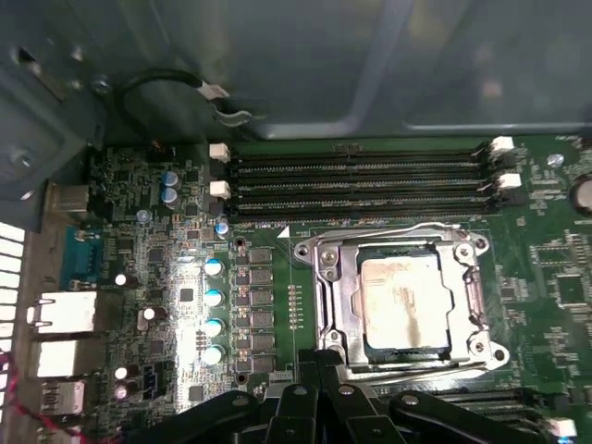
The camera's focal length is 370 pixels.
What distance separates the green board located at (186, 232) from the camera?
Answer: That's 0.190 meters.
Point to the cpu.
Answer: (404, 300)
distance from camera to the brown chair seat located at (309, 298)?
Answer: This image doesn't seem to have a brown chair seat in it.
Depth to the thin lever located at (406, 228), please.
Answer: About 0.191 meters from the camera.
